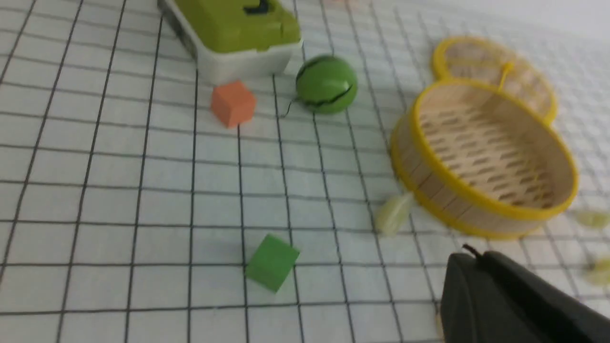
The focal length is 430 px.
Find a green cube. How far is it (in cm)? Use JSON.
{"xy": [272, 262], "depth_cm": 34.3}
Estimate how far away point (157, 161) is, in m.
0.390
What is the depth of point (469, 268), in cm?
10.5
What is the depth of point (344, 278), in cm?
38.2
